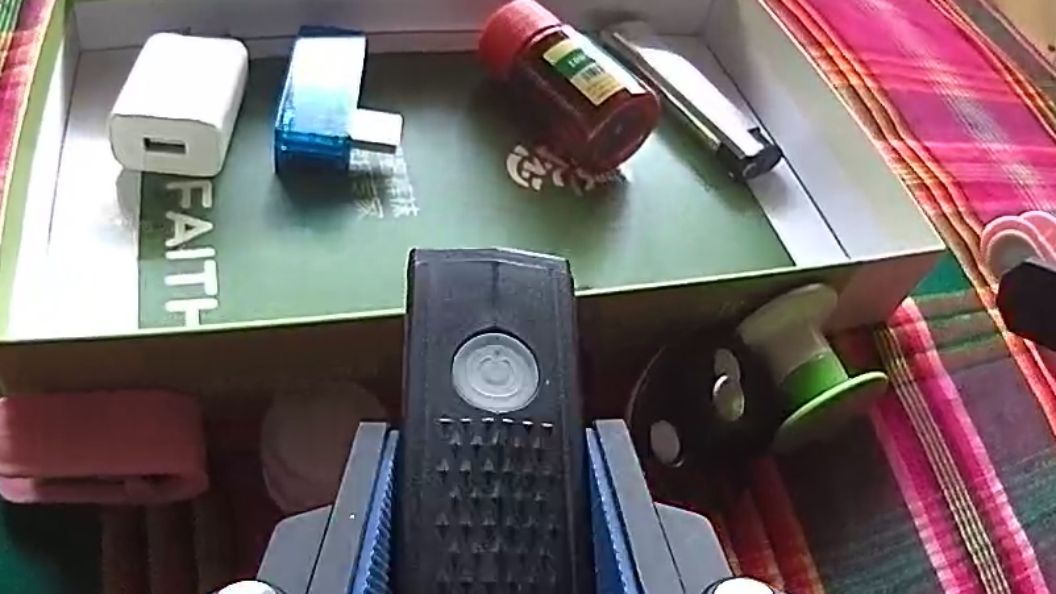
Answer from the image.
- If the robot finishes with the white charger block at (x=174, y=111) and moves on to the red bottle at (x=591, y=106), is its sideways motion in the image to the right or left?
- right
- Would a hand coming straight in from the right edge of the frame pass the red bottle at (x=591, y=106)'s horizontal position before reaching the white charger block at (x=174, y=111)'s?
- yes
